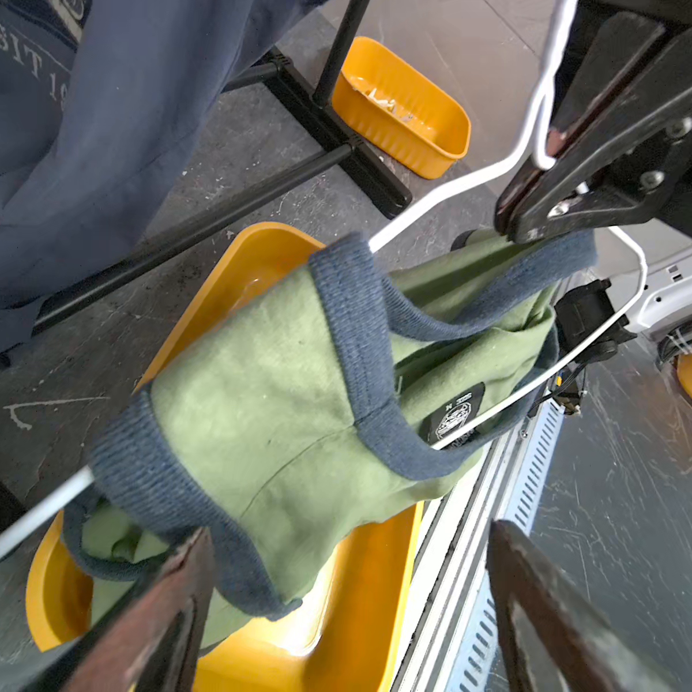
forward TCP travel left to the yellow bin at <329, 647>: 111 mm
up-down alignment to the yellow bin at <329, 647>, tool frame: down: 271 mm
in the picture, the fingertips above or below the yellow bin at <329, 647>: above
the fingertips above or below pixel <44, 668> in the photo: above
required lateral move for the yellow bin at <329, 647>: left
